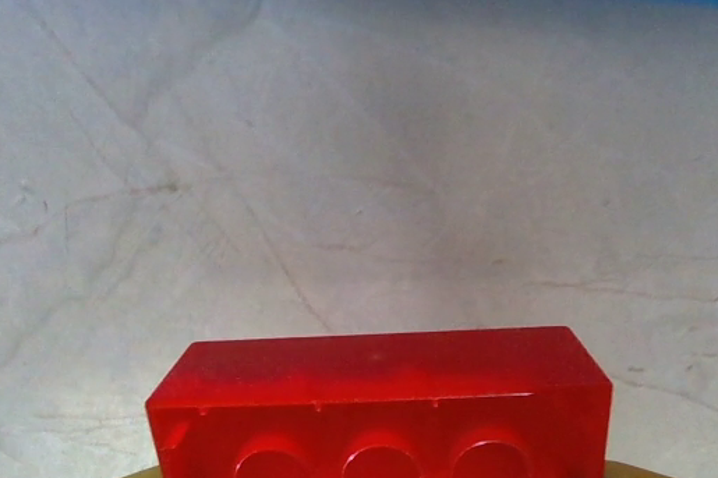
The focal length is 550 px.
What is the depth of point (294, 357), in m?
0.086
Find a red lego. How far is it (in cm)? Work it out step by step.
Position in the image: (444, 448)
Endpoints: (159, 456), (604, 443)
Size in the image = √((604 − 159)² + (456 − 443)²) = 445 px
True size ≈ 6.3 cm
Distance from the camera = focal length × true size ÷ size in the image = 550 × 6.3 ÷ 445 = 7.8 cm
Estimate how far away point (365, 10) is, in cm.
11.8
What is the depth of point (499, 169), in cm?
12.8
